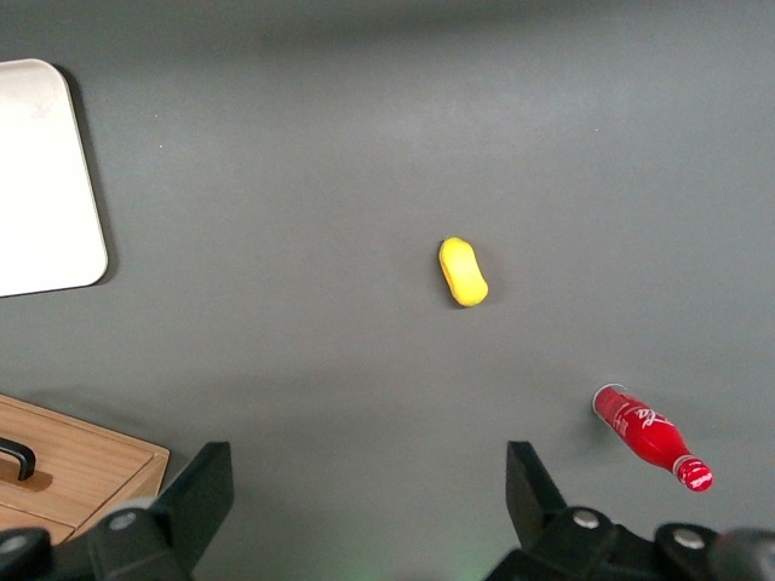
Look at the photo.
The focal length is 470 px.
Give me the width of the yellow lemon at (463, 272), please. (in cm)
Around 4.2 centimetres
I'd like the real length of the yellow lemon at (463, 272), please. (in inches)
Around 3.4 inches
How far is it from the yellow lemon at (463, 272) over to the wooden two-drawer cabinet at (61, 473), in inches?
Around 19.5 inches
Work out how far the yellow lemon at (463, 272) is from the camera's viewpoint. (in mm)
Around 541 millimetres
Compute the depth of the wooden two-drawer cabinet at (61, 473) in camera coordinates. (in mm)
Around 504 millimetres
